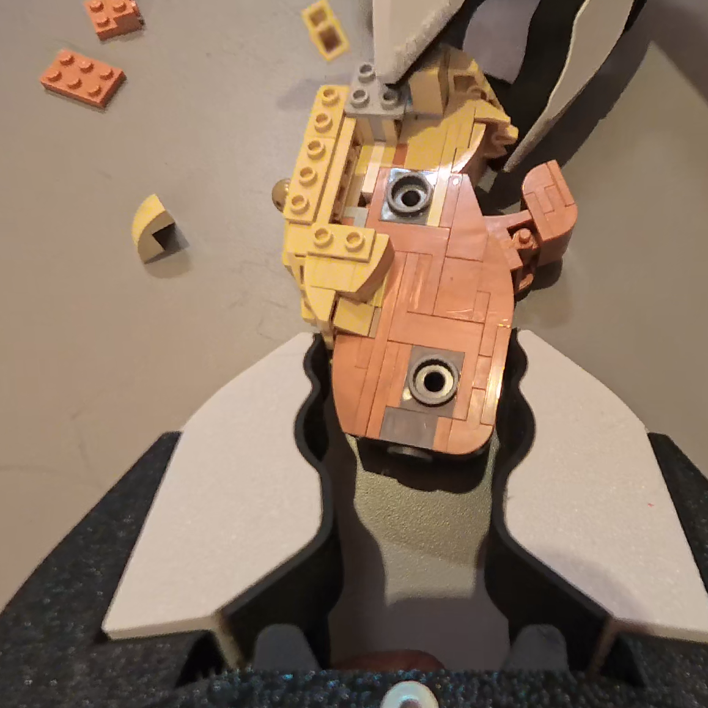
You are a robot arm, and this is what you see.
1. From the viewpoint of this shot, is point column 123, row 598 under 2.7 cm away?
nope
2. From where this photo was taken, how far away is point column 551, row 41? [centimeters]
approximately 14.4 cm
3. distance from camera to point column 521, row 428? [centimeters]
approximately 9.2 cm
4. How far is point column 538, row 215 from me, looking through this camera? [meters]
approximately 0.140 m
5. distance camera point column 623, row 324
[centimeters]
approximately 15.2 cm
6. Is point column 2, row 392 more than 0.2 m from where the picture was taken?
nope
